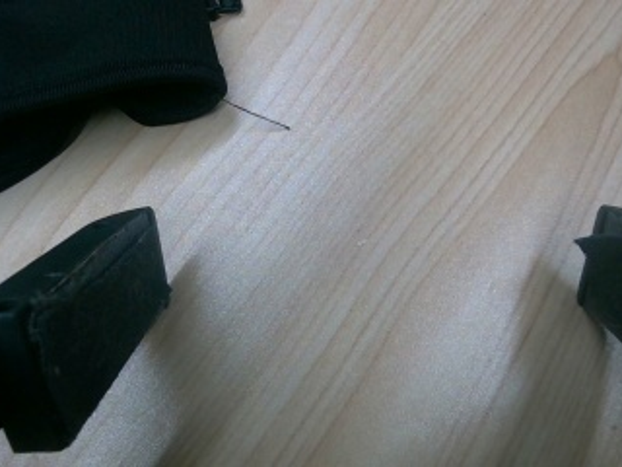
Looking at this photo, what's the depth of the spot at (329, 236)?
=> 10.0 cm
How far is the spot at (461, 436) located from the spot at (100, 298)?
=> 7.1 cm
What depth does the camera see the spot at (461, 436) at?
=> 8.2 cm
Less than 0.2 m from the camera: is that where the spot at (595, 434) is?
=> yep
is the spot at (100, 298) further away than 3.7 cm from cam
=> yep
